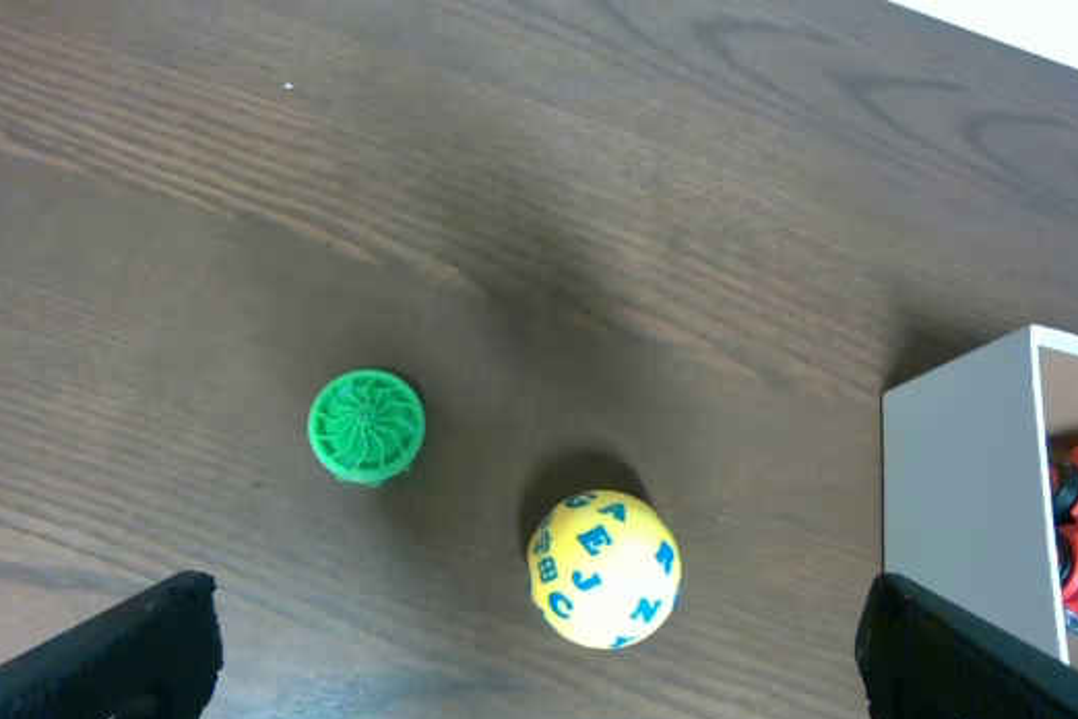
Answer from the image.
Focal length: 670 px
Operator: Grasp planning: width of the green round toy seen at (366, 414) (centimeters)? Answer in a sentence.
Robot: The green round toy seen at (366, 414) is roughly 5.1 cm across.
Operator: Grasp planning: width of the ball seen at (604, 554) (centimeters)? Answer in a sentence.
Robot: The ball seen at (604, 554) is roughly 6.2 cm across.
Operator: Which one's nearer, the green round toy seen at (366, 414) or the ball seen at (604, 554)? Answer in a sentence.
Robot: Between the green round toy seen at (366, 414) and the ball seen at (604, 554), the one that comes first in depth is the ball.
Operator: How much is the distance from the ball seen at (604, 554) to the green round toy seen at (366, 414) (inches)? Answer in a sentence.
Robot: Measured point to point, the ball seen at (604, 554) and the green round toy seen at (366, 414) are 4.8 in apart.
